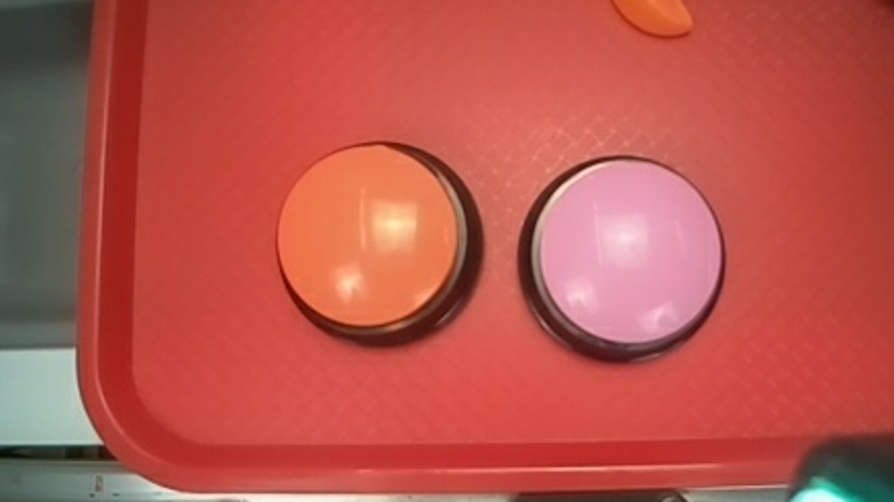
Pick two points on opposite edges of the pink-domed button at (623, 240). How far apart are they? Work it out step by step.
Actual size ≈ 7.9 cm
Edge pixels: (623, 158), (623, 360)
Size in pixels = 360 - 158 = 202 px
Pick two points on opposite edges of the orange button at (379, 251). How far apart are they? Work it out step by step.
Actual size ≈ 7.7 cm
Edge pixels: (379, 145), (379, 339)
Size in pixels = 339 - 145 = 194 px
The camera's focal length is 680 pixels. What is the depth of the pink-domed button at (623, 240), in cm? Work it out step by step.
Depth = focal length · actual size / size in pixels = 680 · 7.9 / 202 = 26.6 cm
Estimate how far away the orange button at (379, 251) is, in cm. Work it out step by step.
Depth = focal length · actual size / size in pixels = 680 · 7.7 / 194 = 27.0 cm
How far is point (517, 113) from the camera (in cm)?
30.1
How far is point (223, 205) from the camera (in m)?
0.298
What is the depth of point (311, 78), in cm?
30.3
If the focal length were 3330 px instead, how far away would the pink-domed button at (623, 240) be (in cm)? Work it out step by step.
Depth = focal length · actual size / size in pixels = 3330 · 7.9 / 202 = 130.2 cm
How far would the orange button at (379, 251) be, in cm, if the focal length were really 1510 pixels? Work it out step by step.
Depth = focal length · actual size / size in pixels = 1510 · 7.7 / 194 = 59.9 cm
